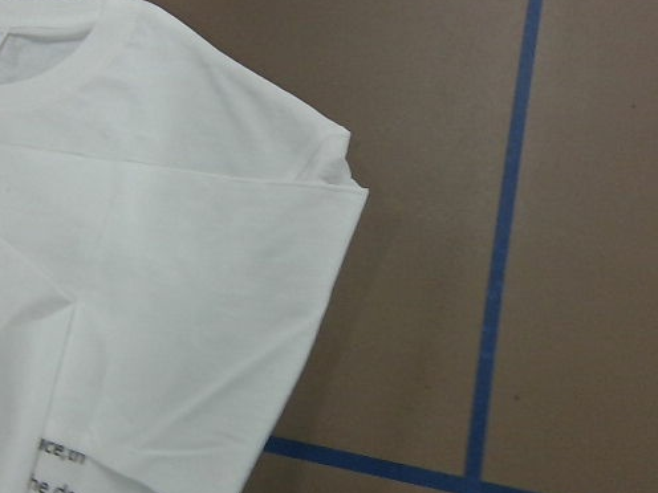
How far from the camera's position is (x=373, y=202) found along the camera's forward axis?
0.410 metres

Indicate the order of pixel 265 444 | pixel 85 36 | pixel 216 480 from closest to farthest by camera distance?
pixel 216 480
pixel 265 444
pixel 85 36

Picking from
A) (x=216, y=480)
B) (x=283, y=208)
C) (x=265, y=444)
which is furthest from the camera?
(x=283, y=208)

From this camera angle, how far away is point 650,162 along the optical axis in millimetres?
412

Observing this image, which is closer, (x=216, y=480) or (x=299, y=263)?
(x=216, y=480)

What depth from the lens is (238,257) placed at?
399 mm

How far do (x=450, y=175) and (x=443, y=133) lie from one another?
3.1 centimetres

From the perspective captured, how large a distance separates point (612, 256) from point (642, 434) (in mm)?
109

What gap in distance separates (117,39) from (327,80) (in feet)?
0.513

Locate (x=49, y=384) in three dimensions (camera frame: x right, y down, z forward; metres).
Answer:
(-0.175, 0.087, 0.386)

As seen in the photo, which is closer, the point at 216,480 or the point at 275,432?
the point at 216,480

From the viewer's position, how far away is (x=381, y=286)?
0.398 meters

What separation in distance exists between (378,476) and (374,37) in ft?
0.967

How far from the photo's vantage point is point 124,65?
1.425 ft

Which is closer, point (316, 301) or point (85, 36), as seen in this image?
point (316, 301)

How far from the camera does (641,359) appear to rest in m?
0.384

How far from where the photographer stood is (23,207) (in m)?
0.414

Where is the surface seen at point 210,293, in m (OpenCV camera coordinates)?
(-0.076, 0.030, 0.394)

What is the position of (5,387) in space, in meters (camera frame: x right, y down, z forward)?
(-0.203, 0.089, 0.386)

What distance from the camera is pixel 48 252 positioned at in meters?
0.406

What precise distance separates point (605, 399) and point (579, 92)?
205mm

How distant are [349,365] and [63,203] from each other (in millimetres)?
221

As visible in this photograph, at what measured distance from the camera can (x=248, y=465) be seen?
35.7cm
